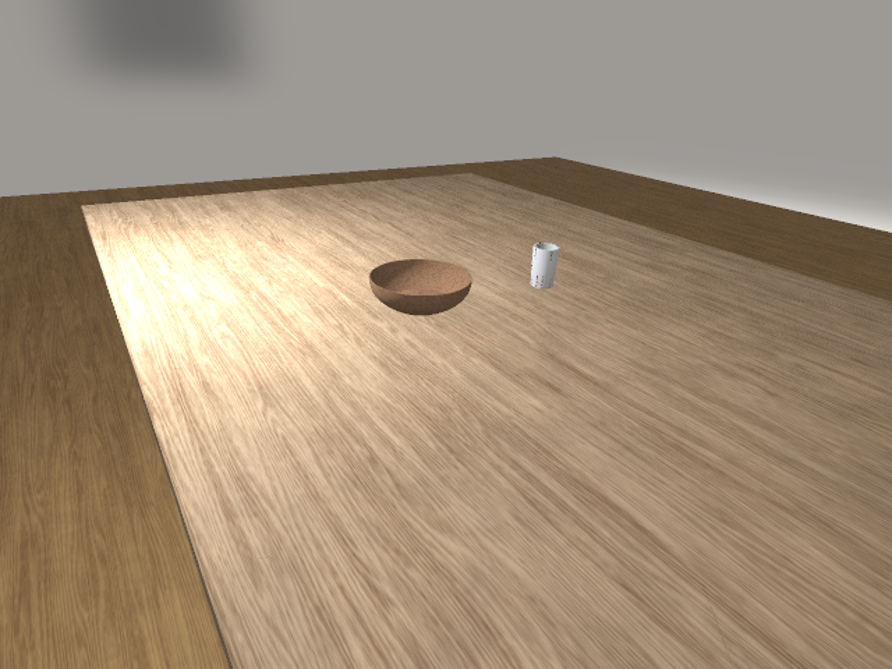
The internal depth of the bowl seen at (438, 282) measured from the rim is 34 mm.
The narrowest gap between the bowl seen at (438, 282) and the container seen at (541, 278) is 110 mm.
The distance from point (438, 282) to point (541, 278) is 144 mm.
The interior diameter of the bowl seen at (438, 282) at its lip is 124 mm.
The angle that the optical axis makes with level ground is 27 deg.
